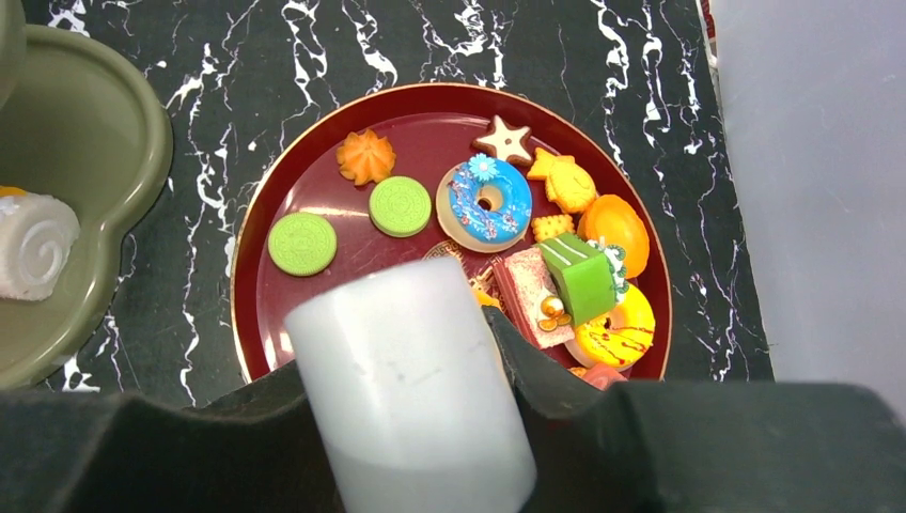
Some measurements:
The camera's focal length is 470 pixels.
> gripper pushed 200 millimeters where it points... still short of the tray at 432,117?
yes
